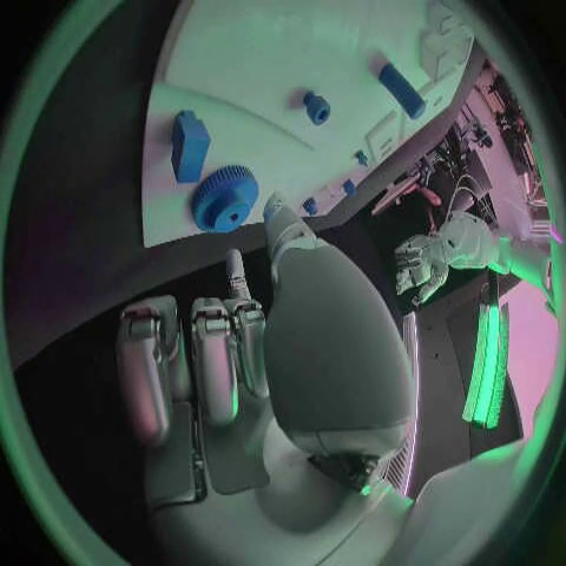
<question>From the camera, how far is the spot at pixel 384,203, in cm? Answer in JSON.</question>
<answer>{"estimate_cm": 134.2}</answer>
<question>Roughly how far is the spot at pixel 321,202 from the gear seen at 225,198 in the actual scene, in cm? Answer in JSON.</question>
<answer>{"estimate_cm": 23.1}</answer>
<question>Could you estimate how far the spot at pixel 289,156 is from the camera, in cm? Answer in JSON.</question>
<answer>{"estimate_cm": 13.2}</answer>
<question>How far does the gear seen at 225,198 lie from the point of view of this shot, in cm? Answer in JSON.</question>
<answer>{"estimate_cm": 11.0}</answer>
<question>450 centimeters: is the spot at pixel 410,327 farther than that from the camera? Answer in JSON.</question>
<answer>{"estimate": false}</answer>
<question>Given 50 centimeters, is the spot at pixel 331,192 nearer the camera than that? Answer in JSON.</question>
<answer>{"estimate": true}</answer>
